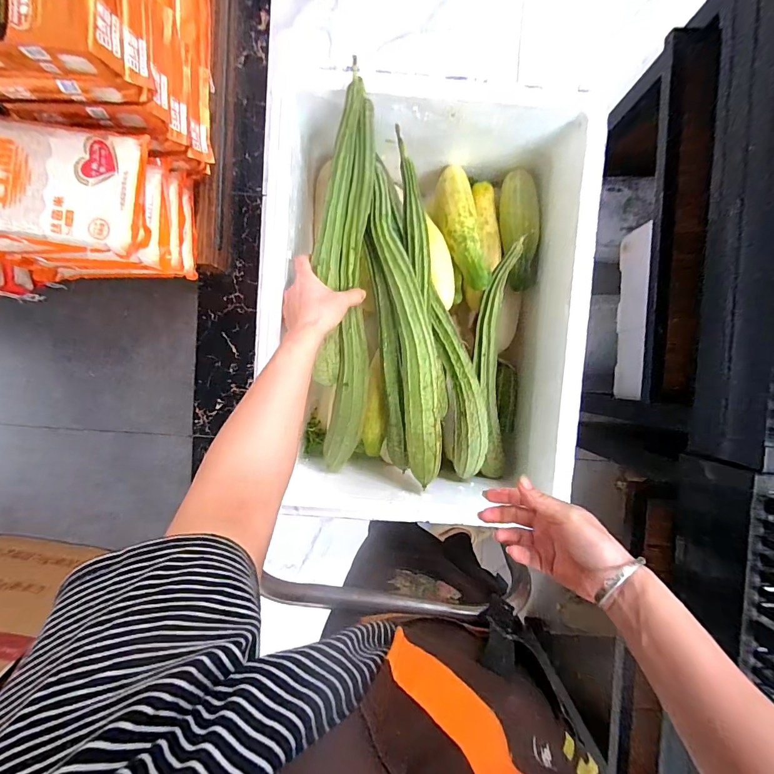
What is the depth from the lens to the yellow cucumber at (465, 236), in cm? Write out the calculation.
Opposite edges: (449, 165), (479, 292)
Physical span across the view ≈ 21.2 cm
Span in pixels = √((479 − 449)² + (292 − 165)²) = 130 px
Focal length ≈ 390 px
Depth = focal length × physical span ÷ span in pixels = 390 × 21.2 ÷ 130 = 63.6 cm
